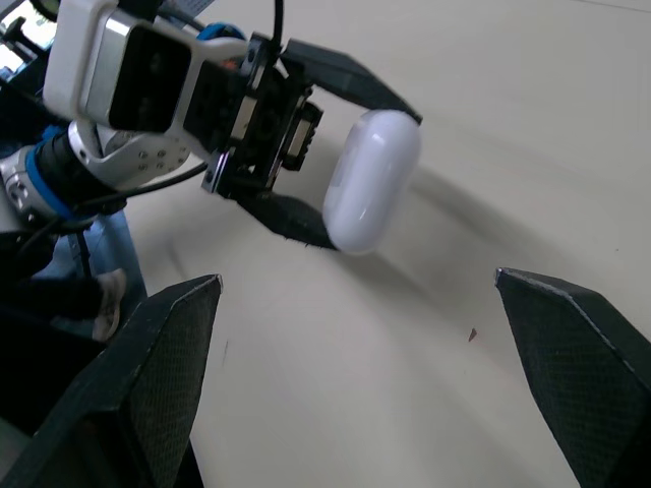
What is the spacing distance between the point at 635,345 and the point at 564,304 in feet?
0.045

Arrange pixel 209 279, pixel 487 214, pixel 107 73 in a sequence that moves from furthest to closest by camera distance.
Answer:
pixel 487 214, pixel 107 73, pixel 209 279

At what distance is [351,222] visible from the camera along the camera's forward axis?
0.138 metres

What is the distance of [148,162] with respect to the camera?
0.299 m

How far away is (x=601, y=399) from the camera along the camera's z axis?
6.5 cm

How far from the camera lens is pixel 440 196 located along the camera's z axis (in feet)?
0.807

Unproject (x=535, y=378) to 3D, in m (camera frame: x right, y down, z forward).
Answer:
(0.045, 0.029, 0.085)

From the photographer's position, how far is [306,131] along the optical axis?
208mm

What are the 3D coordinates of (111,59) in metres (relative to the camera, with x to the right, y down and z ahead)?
(-0.080, -0.070, 0.153)

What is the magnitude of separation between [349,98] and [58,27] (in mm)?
115

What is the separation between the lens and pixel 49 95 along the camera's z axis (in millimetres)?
162

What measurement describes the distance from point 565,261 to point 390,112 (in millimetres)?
125

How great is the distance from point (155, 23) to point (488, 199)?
0.614 feet

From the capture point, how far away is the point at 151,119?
0.174 metres

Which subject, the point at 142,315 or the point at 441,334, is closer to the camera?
the point at 142,315

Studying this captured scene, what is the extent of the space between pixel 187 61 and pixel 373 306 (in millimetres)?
154

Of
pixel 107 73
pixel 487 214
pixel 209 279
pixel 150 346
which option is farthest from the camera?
pixel 487 214

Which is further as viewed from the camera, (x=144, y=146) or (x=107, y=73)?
(x=144, y=146)

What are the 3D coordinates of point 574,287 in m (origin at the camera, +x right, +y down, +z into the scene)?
(0.051, 0.009, 0.081)

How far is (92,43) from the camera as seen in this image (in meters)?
0.153

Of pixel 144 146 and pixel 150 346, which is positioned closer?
pixel 150 346

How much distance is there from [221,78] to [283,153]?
44 mm

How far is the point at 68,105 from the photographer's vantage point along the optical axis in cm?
15.9
